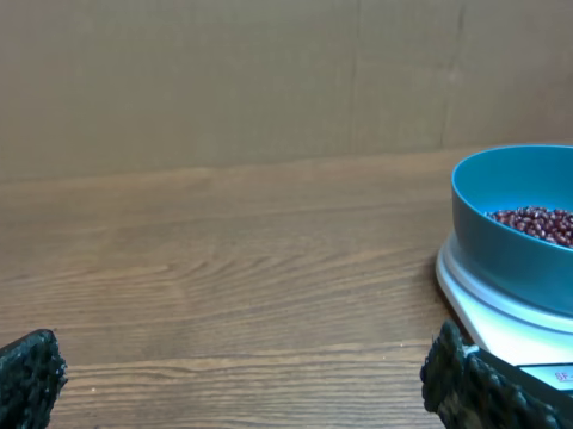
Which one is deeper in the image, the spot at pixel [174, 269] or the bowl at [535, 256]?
the spot at pixel [174, 269]

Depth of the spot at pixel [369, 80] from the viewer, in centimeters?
57.4 cm

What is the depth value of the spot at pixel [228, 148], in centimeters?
59.8 cm

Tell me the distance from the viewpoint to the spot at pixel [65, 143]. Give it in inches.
22.2 in

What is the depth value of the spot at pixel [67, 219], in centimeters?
47.3 cm

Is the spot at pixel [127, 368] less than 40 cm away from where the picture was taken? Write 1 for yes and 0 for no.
1

